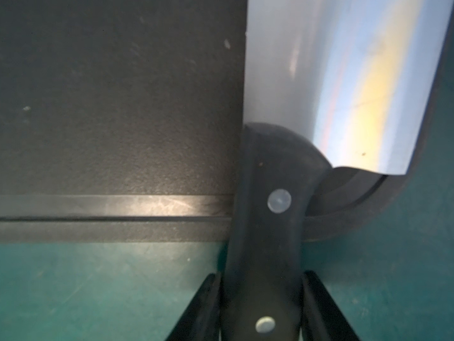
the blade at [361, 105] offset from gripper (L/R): 3cm right
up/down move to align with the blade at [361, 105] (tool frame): 7cm up
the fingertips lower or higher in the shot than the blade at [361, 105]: lower
